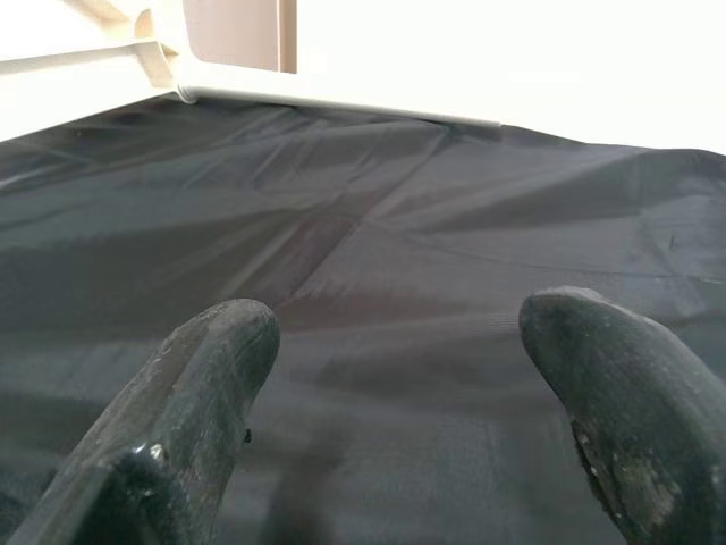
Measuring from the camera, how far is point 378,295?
0.261m

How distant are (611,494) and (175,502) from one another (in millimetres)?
65

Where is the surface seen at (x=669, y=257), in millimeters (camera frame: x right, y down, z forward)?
(209, -7, 311)

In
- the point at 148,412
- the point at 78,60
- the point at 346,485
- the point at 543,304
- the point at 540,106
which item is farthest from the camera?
the point at 540,106

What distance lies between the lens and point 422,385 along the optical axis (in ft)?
0.668

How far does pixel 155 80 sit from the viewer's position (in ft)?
1.567

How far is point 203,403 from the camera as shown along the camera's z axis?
0.220ft

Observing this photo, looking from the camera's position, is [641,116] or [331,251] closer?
[331,251]

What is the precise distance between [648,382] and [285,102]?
0.525m

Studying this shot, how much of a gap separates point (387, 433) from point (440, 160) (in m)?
0.318

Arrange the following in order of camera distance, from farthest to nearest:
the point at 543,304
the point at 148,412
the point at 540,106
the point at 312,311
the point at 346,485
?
1. the point at 540,106
2. the point at 312,311
3. the point at 346,485
4. the point at 543,304
5. the point at 148,412

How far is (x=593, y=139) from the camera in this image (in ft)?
1.733

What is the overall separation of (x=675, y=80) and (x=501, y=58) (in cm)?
18.1

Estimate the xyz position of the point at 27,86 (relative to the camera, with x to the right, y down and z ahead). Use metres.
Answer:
(-0.257, -0.139, 0.353)

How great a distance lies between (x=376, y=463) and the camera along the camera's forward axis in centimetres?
17.0

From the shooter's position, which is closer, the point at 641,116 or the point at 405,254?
the point at 405,254

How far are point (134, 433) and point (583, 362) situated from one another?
0.230 feet

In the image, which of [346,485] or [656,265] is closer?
[346,485]

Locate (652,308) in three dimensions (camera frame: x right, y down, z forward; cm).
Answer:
(16.5, 2.3, 26.0)

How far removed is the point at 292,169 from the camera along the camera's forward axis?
15.78 inches

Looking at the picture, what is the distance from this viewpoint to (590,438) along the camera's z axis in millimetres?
77

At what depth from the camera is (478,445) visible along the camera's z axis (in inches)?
7.01

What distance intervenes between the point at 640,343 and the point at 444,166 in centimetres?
37.7
